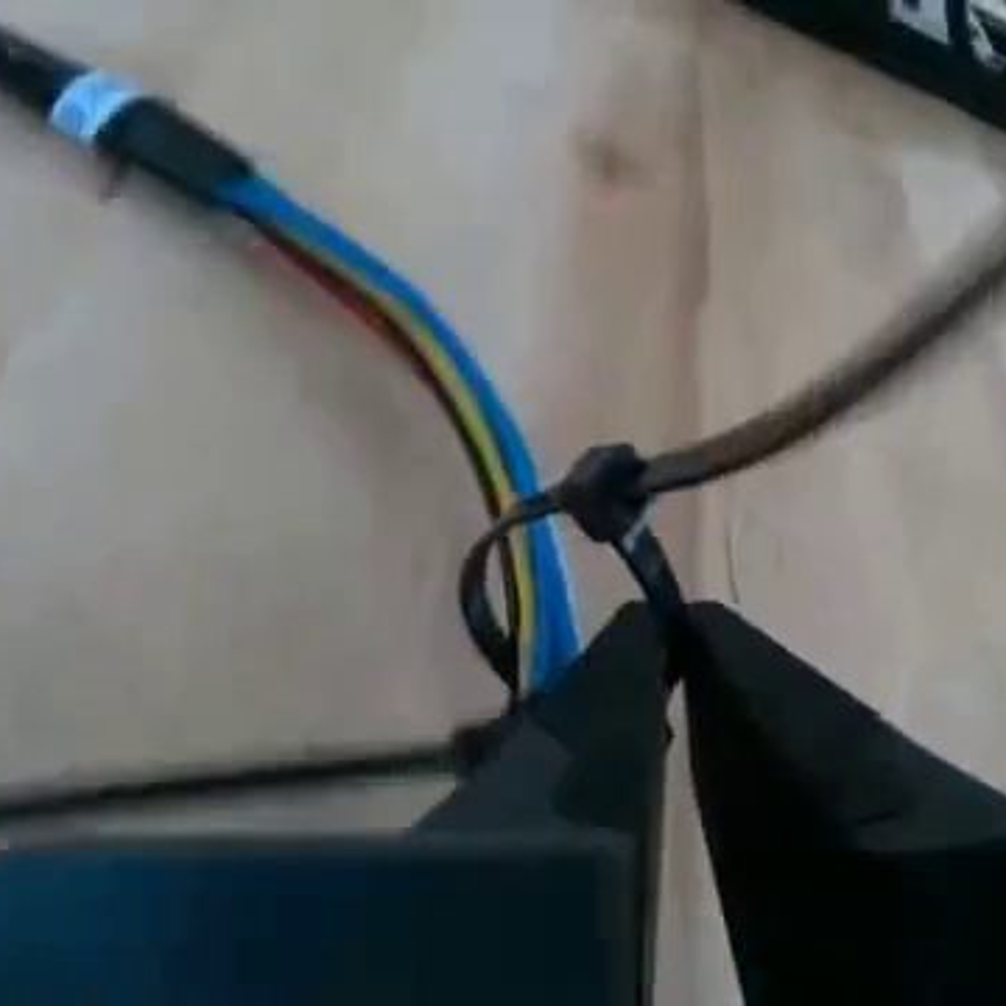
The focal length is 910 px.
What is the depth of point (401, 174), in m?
0.222
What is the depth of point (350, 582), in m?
0.148
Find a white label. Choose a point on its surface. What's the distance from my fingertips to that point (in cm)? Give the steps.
Where the fingertips would meet: pixel (672, 658), depth ≈ 10.9 cm
White label: pixel (101, 93), depth ≈ 18.1 cm
Ahead = object depth - fingertip depth = 18.1 - 10.9 = 7.2 cm
Right of the fingertips ≈ -10.8 cm
Down from the fingertips ≈ -10.2 cm
Distance = sqrt(ahead^2 + right^2 + down^2) = sqrt(7.2^2 + (-10.8)^2 + (-10.2)^2) = 16.5 cm
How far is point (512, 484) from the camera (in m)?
0.167
